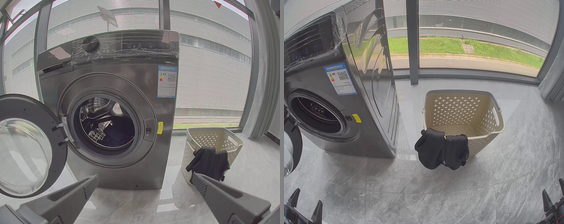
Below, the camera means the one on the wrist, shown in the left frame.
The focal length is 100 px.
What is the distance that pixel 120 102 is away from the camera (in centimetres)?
36.6

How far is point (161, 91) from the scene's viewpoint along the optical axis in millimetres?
346

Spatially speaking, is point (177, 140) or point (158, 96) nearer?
point (158, 96)

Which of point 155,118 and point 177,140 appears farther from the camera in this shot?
point 177,140

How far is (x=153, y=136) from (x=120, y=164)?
0.236 meters

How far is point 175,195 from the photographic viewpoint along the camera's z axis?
49.3 centimetres

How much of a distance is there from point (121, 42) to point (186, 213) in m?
0.869

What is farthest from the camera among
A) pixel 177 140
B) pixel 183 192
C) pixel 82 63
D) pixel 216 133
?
pixel 177 140

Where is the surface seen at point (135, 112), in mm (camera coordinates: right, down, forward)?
(-18, 0, 385)

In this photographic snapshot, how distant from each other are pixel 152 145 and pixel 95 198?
1.765 ft

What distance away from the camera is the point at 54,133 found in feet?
1.130

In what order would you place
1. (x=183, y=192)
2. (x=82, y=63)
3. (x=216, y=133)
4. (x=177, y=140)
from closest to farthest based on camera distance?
(x=82, y=63), (x=183, y=192), (x=216, y=133), (x=177, y=140)

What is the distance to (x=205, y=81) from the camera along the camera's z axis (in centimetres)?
109.4

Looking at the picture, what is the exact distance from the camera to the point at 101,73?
0.333 meters

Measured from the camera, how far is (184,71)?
106.9 centimetres

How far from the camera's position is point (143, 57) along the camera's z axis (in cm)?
31.1

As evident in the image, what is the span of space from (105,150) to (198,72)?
1.259m

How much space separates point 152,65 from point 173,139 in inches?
39.86

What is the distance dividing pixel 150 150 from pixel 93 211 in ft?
1.726

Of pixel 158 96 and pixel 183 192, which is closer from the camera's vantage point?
pixel 158 96

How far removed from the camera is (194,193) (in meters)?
0.480

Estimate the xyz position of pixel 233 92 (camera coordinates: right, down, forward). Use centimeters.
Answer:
(134.9, -32.8, 112.2)

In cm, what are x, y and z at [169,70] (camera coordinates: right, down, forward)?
(9.8, -14.4, 32.4)
